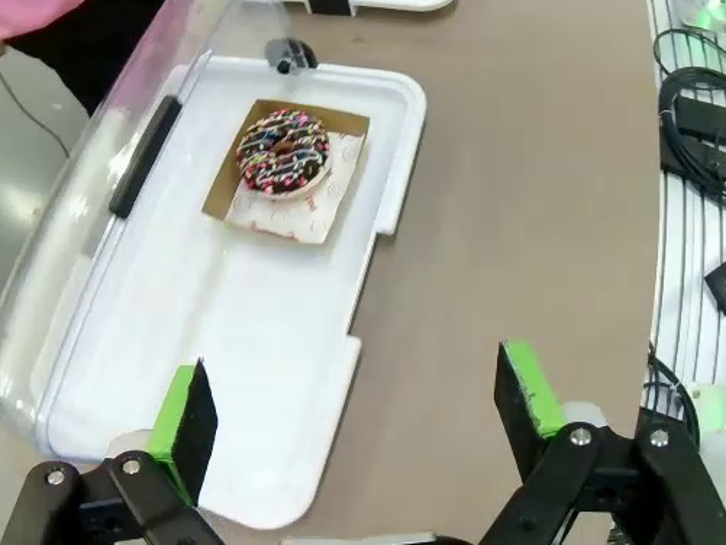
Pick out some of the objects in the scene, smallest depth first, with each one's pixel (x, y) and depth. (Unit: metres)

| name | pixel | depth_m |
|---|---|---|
| white plastic tray | [168, 286] | 0.491 |
| chocolate donut with sprinkles | [283, 154] | 0.503 |
| cardboard food tray | [219, 199] | 0.504 |

